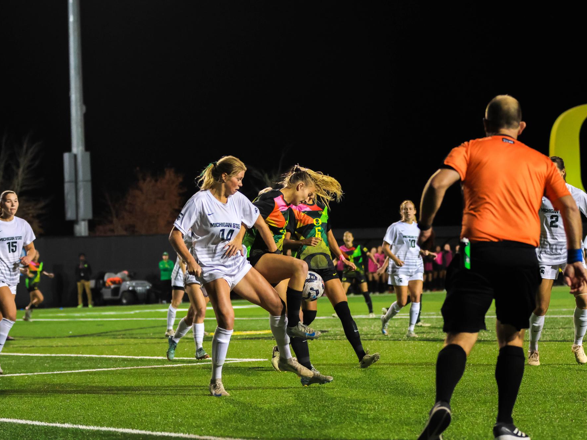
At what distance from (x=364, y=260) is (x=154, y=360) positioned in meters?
21.0

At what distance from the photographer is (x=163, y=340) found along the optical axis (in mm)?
14729

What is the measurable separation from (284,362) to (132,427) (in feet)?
7.83

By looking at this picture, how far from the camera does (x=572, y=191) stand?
8.84 metres

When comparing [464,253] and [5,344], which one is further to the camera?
[5,344]

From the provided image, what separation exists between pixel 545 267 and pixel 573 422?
3.68 meters

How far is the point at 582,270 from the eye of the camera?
4841mm

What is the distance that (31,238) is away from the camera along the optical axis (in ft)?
34.3

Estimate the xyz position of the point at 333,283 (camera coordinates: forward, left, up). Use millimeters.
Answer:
(9024, -446, -720)

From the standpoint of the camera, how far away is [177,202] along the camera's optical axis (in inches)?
2799

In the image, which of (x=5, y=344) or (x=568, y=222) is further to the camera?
(x=5, y=344)

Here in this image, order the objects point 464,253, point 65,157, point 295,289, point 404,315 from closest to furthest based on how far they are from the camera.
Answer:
point 464,253
point 295,289
point 404,315
point 65,157

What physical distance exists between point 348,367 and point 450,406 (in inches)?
124

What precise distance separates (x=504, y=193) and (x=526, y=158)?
0.90ft

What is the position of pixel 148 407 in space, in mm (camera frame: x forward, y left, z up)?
(6879, 1250, -1616)

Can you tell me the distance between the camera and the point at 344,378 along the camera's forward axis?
8.44 m

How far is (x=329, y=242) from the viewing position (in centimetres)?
1022

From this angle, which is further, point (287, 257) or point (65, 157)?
point (65, 157)

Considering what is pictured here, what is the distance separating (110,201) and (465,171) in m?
67.0

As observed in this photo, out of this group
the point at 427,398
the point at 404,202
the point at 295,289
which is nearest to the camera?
the point at 427,398

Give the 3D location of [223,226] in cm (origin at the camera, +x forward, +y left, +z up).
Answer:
(740, 65, -6)

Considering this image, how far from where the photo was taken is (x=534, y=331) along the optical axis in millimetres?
9147

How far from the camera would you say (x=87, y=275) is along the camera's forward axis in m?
30.8
